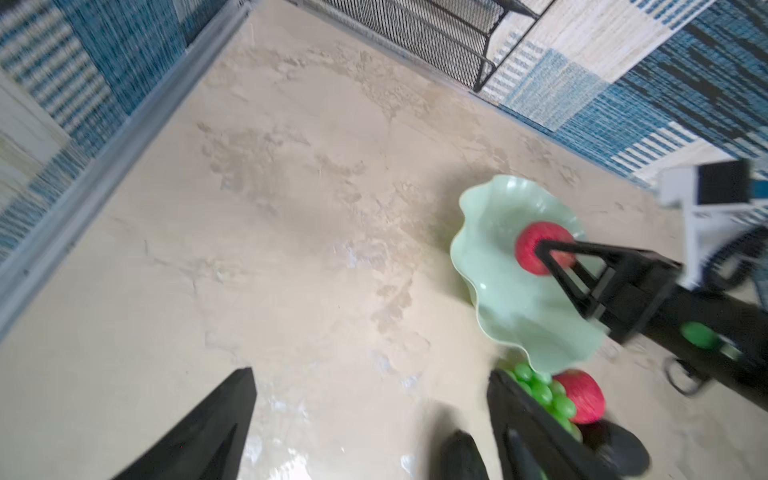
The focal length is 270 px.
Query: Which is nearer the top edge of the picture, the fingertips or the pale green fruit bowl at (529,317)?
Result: The pale green fruit bowl at (529,317) is nearer the top of the picture than the fingertips.
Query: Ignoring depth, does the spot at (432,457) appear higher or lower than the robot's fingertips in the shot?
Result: In the shot, the spot at (432,457) appears lower than the robot's fingertips.
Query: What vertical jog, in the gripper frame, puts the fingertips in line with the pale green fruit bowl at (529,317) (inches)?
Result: It's 7.0 in down in the gripper's frame.
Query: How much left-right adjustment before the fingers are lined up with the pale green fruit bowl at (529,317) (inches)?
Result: It's 8.8 in to the right.
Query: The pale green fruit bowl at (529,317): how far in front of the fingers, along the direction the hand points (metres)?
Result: About 0.218 m, forward only.
